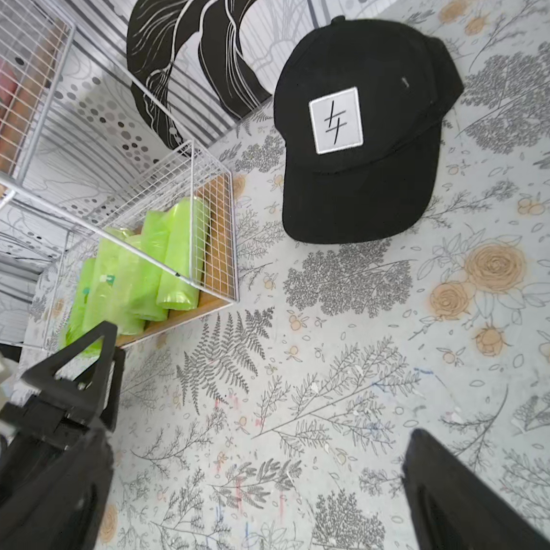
(1) How far to the left or right of where the gripper is pointing is the black cap at (368, 90)?
Solution: 3.9 inches to the right
(2) I want to know how far the green roll at (177, 295) is from the camera.
Solution: 15.5 inches
(3) Up-down offset from the TCP line to the black cap at (368, 90), per the wrist camera?
Solution: 3.5 inches up
(4) how much left or right till im lined up with the green roll at (177, 295)
Solution: 4.0 inches to the left
(5) How far ahead, along the approach direction, is the black cap at (368, 90) from the gripper fingers?
Solution: 10.7 inches
